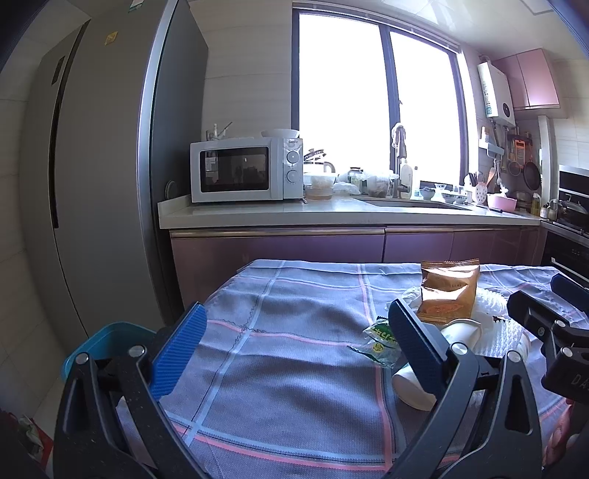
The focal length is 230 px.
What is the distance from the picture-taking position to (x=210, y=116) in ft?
3.495

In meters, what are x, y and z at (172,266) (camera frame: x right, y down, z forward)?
(-0.460, 0.104, 0.739)

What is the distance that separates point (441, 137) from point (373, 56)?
0.791 meters

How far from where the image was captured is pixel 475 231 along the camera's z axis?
777mm

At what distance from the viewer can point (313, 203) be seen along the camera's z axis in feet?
2.870

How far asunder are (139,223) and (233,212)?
303 mm

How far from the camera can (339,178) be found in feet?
4.242

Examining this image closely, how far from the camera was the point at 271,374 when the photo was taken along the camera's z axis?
0.666 feet

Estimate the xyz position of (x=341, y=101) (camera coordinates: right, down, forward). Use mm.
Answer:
(280, -873, 1234)

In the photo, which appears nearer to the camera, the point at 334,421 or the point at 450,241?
the point at 334,421

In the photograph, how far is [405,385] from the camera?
15.2 cm

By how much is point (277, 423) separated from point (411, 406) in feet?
0.415

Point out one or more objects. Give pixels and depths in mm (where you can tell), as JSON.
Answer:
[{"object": "blue bin", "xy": [107, 342]}, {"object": "tall fridge", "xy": [92, 184]}, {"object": "cup", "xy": [416, 386]}, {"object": "snack bag", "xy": [447, 299], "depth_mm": 203}, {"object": "green wrapper", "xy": [381, 340], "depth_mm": 225}]

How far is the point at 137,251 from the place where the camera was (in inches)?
22.59

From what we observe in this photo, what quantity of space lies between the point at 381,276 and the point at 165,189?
0.747m

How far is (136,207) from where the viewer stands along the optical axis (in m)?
0.539

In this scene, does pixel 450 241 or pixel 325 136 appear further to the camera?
pixel 325 136
